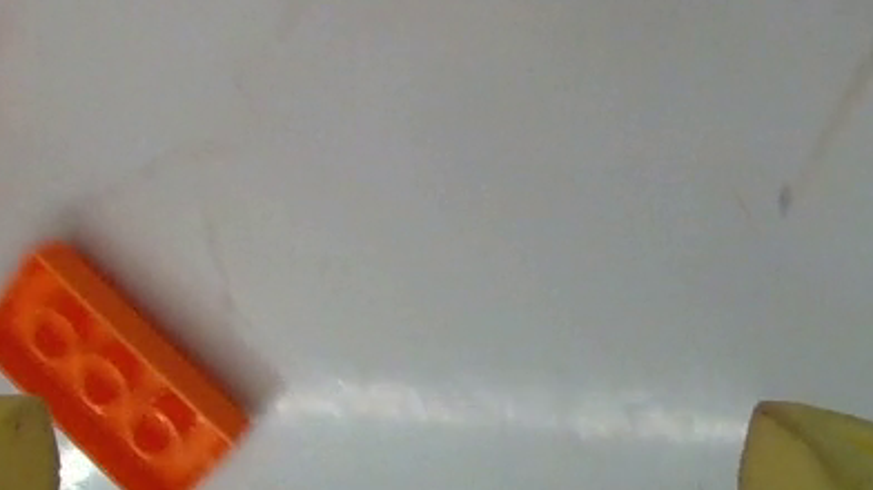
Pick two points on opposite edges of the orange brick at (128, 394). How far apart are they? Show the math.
Actual size ~ 6.3 cm
Endpoints: (11, 282), (208, 471)
Size in pixels = sqrt((208 - 11)**2 + (471 - 282)**2) = 273 px
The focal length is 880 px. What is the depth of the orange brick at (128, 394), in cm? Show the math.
Distance from the camera = focal length * actual size / size in pixels = 880 * 6.3 / 273 = 20.3 cm
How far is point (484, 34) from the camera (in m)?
0.173
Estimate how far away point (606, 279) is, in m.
0.175
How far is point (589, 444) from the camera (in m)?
0.181
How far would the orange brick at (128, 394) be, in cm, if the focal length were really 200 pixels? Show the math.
Distance from the camera = focal length * actual size / size in pixels = 200 * 6.3 / 273 = 4.6 cm
